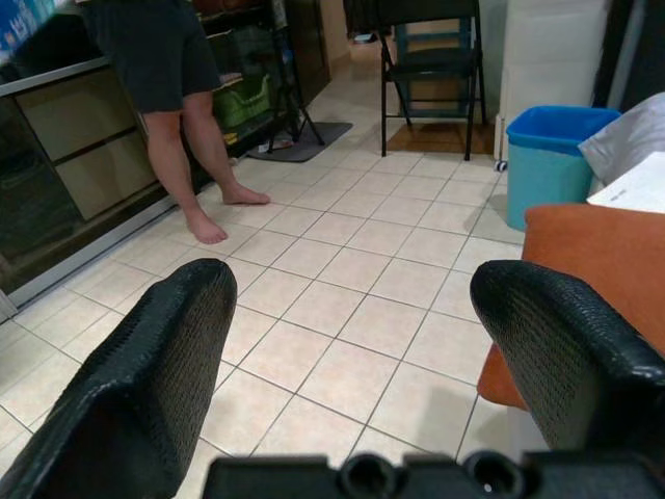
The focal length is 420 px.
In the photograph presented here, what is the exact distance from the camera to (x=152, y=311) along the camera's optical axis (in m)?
0.071

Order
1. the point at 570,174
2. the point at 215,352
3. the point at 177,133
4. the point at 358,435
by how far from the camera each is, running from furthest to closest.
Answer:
the point at 177,133
the point at 570,174
the point at 358,435
the point at 215,352

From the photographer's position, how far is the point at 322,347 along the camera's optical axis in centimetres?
105.3

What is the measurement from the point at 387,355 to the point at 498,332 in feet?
3.088

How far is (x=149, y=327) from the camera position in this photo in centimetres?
6.7

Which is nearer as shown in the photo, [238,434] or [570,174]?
[238,434]

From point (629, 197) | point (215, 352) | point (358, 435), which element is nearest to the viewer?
point (215, 352)

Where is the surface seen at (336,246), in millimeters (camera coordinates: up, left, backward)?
(-7, -11, -1408)

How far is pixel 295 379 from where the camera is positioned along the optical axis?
38.76 inches

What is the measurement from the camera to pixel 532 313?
0.258 feet

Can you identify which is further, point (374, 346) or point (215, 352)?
point (374, 346)

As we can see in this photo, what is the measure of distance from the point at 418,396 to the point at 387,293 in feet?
1.116

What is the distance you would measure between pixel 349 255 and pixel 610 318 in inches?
50.75

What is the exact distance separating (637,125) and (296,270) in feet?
3.041

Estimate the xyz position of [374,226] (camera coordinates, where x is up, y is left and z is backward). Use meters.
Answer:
(0.065, -0.145, -1.472)

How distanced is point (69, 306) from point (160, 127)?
664 mm

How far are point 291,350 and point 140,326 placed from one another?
1028 mm

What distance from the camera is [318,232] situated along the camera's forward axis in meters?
1.498

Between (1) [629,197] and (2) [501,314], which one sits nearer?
(2) [501,314]

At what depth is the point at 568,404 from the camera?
0.227 feet

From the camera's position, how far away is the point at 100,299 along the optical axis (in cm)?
138.8

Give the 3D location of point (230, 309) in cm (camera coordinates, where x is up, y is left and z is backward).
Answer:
(-1.5, 2.5, -10.2)

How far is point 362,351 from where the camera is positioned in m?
1.018
